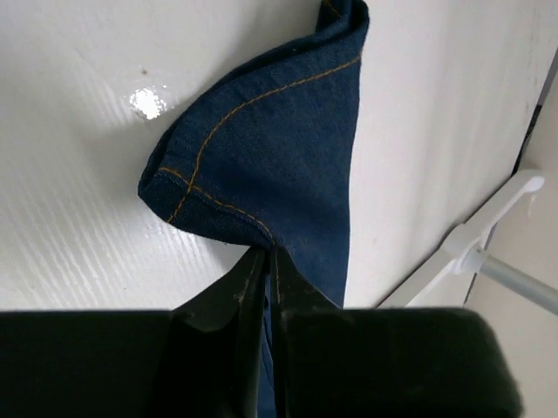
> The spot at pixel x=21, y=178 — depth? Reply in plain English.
The z-distance from the camera to the spot at pixel x=21, y=178 is 115 millimeters.
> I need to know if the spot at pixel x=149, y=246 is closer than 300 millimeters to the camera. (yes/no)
yes
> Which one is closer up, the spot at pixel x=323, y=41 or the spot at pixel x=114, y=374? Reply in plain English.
Looking at the spot at pixel x=323, y=41 and the spot at pixel x=114, y=374, the camera sits closer to the spot at pixel x=114, y=374.
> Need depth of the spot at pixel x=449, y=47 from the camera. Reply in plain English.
The depth of the spot at pixel x=449, y=47 is 242 millimeters.
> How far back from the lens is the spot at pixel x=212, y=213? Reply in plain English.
The range from the camera to the spot at pixel x=212, y=213 is 155 millimeters.
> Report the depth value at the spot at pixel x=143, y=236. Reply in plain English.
The distance from the camera to the spot at pixel x=143, y=236 is 154 millimeters.
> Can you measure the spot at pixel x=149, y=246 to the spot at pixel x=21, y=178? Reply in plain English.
Taking depth into account, the spot at pixel x=149, y=246 and the spot at pixel x=21, y=178 are 58 millimeters apart.
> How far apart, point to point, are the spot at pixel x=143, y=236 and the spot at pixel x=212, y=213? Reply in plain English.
The distance separating the spot at pixel x=143, y=236 and the spot at pixel x=212, y=213 is roughly 33 millimeters.
